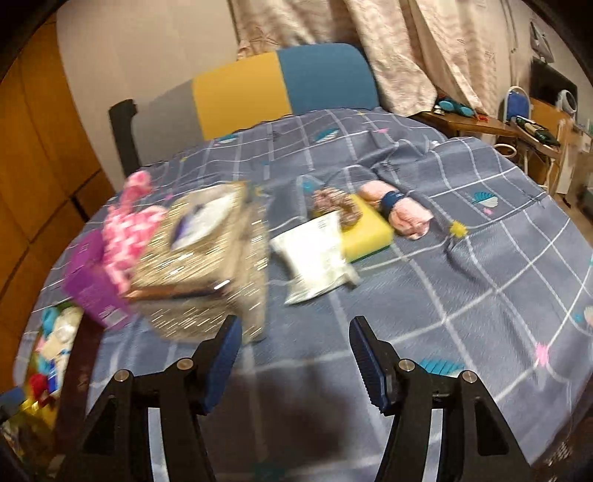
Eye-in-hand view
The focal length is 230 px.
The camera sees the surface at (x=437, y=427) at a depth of 123 millimetres.
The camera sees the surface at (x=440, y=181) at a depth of 346 millimetres.
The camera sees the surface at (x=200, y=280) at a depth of 159 millimetres.
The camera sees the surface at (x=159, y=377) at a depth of 69 millimetres.
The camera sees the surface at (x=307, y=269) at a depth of 243 millimetres.
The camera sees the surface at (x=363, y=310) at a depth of 224 millimetres.
